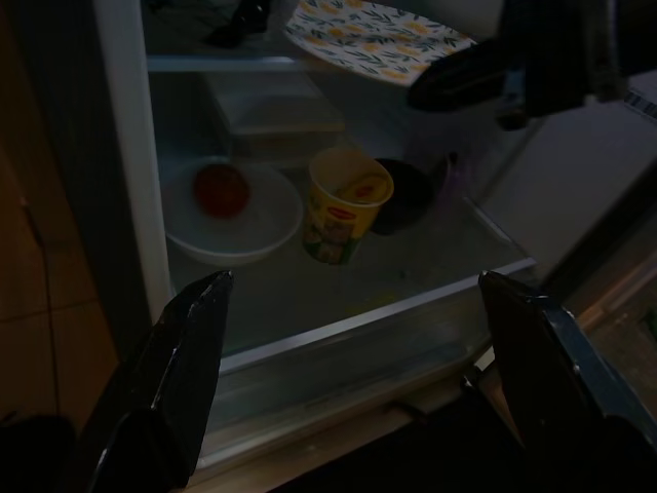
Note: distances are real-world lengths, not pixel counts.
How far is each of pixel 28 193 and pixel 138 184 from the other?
0.70m

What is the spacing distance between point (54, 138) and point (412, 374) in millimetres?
594

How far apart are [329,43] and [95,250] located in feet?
0.80

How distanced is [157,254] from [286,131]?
28.6cm

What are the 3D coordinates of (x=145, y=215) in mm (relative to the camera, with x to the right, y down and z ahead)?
(-88, -13, 194)

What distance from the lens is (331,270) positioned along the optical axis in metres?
0.48

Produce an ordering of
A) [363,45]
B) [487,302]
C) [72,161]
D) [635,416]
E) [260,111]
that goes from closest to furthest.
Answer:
[635,416], [487,302], [72,161], [363,45], [260,111]

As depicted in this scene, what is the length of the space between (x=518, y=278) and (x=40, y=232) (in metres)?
0.83

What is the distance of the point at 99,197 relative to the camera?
182 mm

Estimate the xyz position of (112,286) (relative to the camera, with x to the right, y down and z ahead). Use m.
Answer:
(-0.118, 0.023, 0.222)

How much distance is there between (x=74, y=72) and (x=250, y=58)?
172mm

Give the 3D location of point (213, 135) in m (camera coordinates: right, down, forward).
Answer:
(-0.144, -0.132, 0.501)

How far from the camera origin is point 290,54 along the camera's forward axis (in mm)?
309

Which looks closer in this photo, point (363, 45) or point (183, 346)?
point (183, 346)

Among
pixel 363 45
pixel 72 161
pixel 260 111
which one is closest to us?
pixel 72 161

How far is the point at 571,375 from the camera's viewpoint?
0.07 meters

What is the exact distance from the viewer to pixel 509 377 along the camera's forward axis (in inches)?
3.65

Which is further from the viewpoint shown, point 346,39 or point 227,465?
point 227,465

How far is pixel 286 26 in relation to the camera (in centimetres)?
33.3

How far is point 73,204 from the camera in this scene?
0.601 ft

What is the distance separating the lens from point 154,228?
20.5 centimetres

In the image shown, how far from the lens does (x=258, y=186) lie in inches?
19.15

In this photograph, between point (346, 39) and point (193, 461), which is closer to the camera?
point (193, 461)
